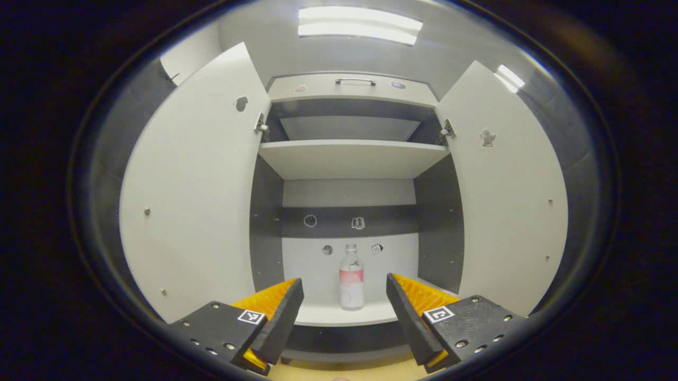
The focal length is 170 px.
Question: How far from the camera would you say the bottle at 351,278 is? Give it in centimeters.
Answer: Approx. 39.1 cm

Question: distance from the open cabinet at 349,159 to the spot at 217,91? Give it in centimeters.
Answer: Approx. 36.8 cm

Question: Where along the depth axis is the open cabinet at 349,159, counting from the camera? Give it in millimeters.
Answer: Approx. 450 mm

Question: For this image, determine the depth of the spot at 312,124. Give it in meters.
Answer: Approx. 0.541 m

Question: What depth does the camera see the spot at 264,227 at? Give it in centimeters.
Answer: Approx. 41.5 cm

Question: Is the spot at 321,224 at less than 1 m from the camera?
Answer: Yes

